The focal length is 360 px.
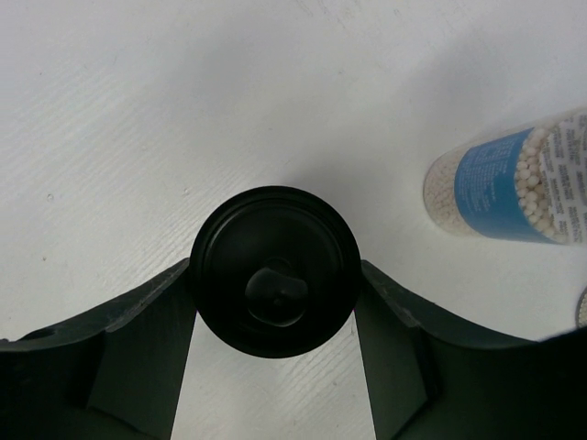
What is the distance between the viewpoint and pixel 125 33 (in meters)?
0.22

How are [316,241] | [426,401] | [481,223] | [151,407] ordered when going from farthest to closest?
1. [481,223]
2. [316,241]
3. [151,407]
4. [426,401]

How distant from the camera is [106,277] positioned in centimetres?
22.4

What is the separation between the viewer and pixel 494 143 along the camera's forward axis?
17.2 cm

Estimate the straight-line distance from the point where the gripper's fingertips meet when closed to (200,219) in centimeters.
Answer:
9.5

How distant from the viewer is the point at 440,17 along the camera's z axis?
235mm

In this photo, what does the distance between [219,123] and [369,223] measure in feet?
0.38

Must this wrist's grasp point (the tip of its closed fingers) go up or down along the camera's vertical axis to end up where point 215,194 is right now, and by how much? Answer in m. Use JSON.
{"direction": "up", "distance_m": 0.037}

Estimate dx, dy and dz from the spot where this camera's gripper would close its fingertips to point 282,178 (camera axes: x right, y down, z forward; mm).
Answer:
(0, -47, 81)

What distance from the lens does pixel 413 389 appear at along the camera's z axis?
2.99 inches

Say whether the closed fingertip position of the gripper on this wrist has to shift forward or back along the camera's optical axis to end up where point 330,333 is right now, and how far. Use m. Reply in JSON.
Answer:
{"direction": "back", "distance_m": 0.022}

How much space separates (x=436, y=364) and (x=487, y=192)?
0.429 feet

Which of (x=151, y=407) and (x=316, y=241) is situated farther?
(x=316, y=241)

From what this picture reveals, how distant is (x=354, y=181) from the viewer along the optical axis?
0.23 metres

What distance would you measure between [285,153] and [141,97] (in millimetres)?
97

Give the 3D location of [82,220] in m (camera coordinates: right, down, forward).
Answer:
(-0.130, -0.003, 0.223)

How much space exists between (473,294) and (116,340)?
9.04 inches

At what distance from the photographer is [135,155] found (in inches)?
8.82

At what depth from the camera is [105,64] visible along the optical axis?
222mm

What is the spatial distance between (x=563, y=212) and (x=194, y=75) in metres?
0.21

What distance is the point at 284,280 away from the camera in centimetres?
8.9

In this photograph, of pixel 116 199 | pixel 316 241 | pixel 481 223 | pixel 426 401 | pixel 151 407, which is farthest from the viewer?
pixel 116 199

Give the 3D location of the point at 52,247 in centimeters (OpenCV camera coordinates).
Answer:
(-14.8, 1.4, 22.2)

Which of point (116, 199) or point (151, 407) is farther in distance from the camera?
point (116, 199)

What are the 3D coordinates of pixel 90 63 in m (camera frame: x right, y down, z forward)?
(-0.125, -0.101, 0.222)

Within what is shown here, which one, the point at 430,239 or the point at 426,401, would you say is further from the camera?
the point at 430,239
